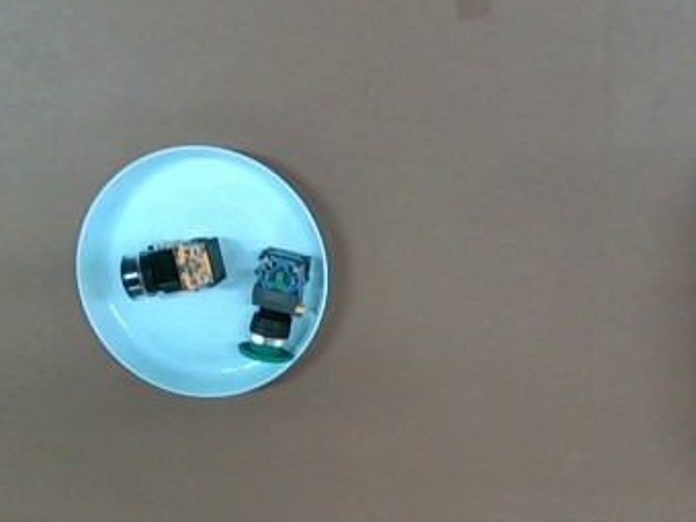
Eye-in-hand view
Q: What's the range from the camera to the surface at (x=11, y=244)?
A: Its depth is about 620 mm.
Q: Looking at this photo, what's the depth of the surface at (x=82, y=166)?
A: The surface at (x=82, y=166) sits about 602 mm away.
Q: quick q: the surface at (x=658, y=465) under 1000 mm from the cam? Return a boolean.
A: true
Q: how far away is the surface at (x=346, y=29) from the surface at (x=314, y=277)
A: Around 178 mm.
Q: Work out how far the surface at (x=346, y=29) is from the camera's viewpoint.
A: That's 557 mm.
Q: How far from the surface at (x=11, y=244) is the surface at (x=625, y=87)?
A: Just about 468 mm.
